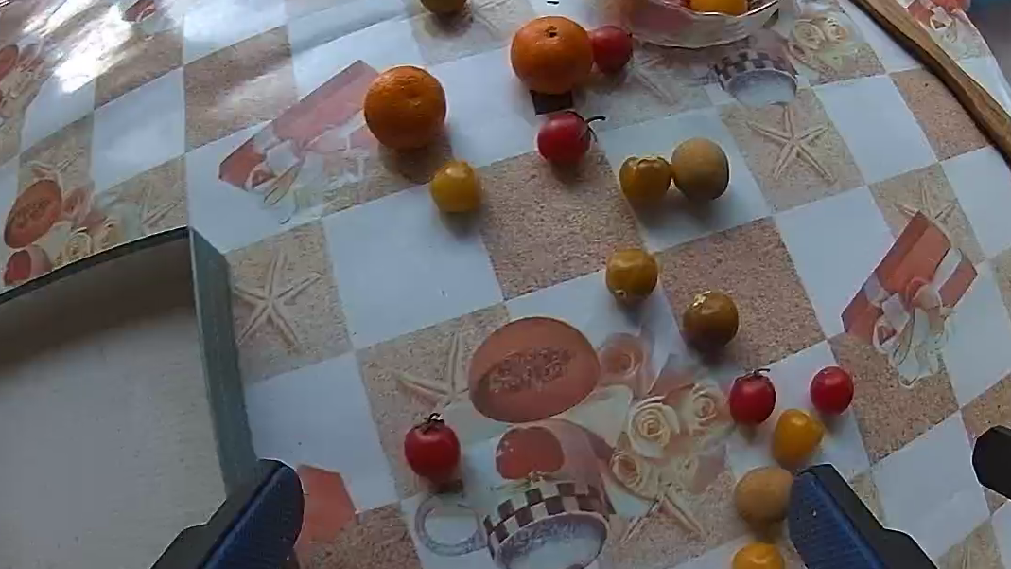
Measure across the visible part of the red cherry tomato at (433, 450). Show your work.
True size ~ 2.4 cm
Endpoints: (416, 426), (453, 479)
Size in the image = sqrt((453 - 416)**2 + (479 - 426)**2) = 65 px
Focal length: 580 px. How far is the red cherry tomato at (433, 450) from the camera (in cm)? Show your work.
Distance = focal length * true size / size in the image = 580 * 2.4 / 65 = 21.4 cm
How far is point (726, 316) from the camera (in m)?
0.23
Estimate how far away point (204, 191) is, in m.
0.25
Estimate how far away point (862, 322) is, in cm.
25.0
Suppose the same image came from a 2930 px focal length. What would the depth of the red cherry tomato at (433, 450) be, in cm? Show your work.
Distance = focal length * true size / size in the image = 2930 * 2.4 / 65 = 108.2 cm
